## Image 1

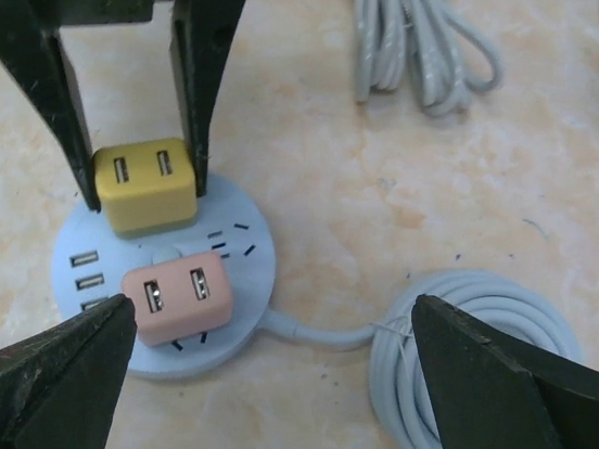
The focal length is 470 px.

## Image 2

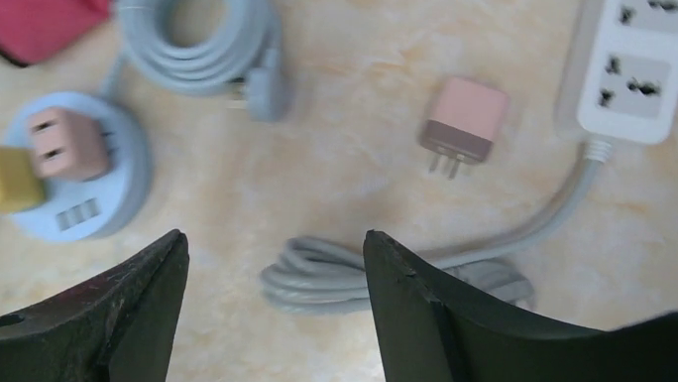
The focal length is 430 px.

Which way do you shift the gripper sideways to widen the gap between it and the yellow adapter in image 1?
right
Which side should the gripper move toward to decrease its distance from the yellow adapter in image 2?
left
